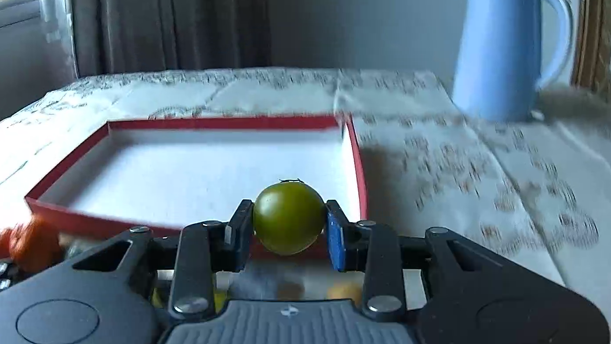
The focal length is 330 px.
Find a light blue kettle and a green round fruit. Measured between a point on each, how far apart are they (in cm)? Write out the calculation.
Light blue kettle: at (500, 79), depth ≈ 42.3 cm
Green round fruit: at (290, 210), depth ≈ 12.3 cm
Difference in the image plane ≈ 34.0 cm
Depth difference = 42.3 − 12.3 = 30.0 cm
Distance = √(difference in the image plane² + depth difference²) = √(34.0² + 30.0²) = 45.3 cm
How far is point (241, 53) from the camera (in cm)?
138.1
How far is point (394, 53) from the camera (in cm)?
115.3
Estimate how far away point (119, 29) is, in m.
0.85
